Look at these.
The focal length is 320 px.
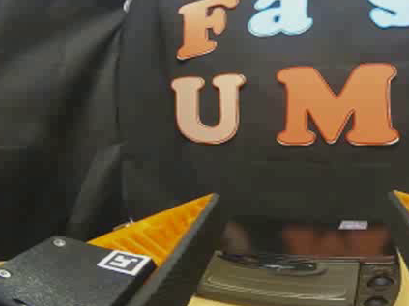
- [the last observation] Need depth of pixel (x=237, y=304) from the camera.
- That's 47.7 cm.
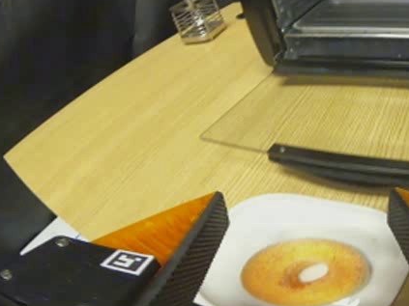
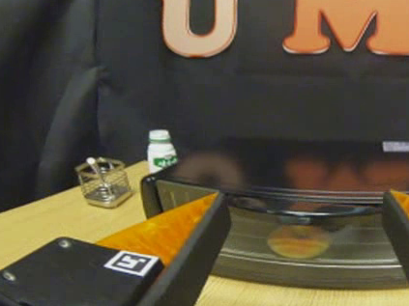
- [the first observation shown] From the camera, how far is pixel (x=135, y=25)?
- 124.4 cm, roughly.
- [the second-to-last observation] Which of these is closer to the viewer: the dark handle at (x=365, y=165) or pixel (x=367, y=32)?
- The dark handle at (x=365, y=165) is closer to the camera.
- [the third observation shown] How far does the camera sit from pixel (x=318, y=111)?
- Roughly 74.8 cm from the viewpoint.
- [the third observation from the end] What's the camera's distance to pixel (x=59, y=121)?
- 109.7 cm from the camera.
